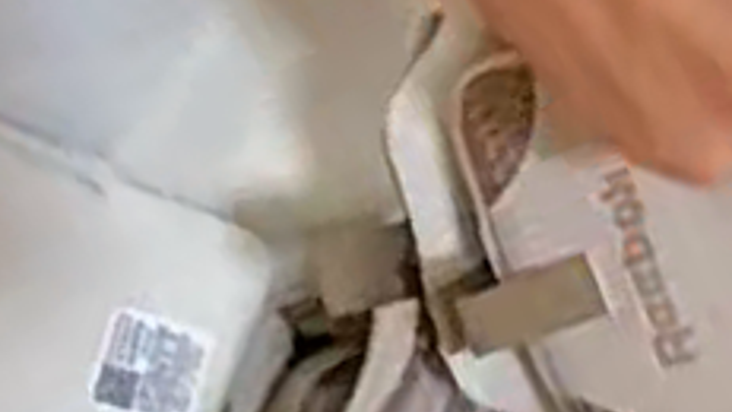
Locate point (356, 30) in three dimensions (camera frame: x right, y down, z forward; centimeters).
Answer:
(-0.2, -4.1, 43.5)

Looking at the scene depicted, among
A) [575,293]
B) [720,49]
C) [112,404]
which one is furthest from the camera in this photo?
[112,404]

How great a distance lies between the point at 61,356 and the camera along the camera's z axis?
1.388ft

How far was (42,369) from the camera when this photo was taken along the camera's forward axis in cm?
42.1

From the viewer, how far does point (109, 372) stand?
426 mm

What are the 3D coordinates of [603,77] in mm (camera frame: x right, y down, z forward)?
(32, -17, 253)

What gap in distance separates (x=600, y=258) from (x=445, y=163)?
0.05 metres

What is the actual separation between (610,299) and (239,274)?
0.14 meters

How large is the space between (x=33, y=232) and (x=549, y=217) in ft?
0.48

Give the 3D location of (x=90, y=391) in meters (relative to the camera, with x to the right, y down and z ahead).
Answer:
(-0.063, 0.042, 0.424)

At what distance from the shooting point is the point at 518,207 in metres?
0.32

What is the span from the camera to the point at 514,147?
32.4 cm

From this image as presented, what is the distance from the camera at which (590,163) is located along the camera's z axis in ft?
1.03

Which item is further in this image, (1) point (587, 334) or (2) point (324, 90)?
(2) point (324, 90)

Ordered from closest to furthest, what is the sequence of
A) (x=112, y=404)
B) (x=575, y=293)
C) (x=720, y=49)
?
(x=720, y=49)
(x=575, y=293)
(x=112, y=404)

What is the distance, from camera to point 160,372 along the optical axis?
1.409ft

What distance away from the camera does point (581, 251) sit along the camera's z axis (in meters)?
0.32

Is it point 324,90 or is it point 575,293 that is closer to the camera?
point 575,293

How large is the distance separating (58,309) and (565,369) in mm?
145

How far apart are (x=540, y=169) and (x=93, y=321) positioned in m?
0.14

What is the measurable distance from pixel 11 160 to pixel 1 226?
1.5 cm

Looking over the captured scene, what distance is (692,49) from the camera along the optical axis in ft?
0.79
